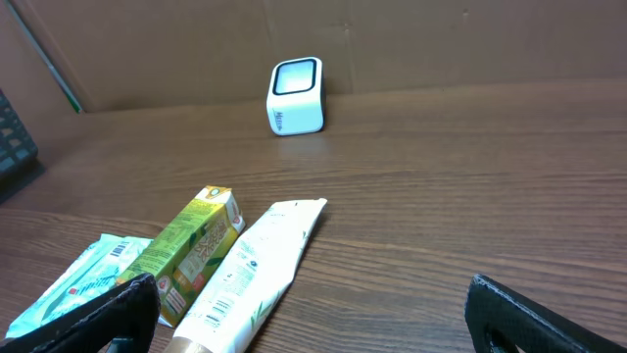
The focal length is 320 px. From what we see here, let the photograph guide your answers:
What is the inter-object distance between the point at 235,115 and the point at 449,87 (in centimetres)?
41.9

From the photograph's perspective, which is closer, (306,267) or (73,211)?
(306,267)

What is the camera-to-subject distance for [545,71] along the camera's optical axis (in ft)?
1.683

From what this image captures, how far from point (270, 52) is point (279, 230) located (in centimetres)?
44.5

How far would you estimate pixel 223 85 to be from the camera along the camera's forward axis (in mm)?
725

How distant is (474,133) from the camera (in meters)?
0.435

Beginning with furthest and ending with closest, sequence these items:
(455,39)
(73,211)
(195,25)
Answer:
(195,25) → (455,39) → (73,211)

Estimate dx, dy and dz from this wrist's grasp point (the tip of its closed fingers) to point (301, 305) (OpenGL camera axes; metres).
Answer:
(-0.008, -0.079, -0.182)

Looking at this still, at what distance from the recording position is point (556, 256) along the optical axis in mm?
265

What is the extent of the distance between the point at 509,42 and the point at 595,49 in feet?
0.383

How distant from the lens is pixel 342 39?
58.3cm

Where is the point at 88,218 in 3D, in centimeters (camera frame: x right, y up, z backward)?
(-32.2, -6.2, -45.7)

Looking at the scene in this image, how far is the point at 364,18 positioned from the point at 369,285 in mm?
461

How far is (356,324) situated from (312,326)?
3.6cm

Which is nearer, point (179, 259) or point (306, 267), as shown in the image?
point (179, 259)

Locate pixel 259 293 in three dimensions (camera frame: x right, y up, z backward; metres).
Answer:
(-0.043, -0.099, -0.265)

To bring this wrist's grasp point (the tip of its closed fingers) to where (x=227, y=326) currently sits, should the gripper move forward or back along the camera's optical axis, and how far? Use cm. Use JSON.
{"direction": "forward", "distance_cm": 13.7}

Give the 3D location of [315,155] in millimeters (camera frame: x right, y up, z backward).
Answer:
(8, 29, -472)

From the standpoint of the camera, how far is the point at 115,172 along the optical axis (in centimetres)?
56.2

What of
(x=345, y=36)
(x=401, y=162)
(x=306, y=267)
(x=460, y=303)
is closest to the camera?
(x=460, y=303)

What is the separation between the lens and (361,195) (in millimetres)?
379

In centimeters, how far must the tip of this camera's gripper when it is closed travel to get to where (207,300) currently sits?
18.0

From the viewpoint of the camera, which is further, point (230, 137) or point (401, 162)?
point (230, 137)

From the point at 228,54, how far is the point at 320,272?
54.2 centimetres

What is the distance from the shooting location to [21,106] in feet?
2.858

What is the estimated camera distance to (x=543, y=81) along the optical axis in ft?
1.692

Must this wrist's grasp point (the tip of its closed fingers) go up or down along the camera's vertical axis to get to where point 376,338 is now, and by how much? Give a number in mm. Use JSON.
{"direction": "down", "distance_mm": 90}
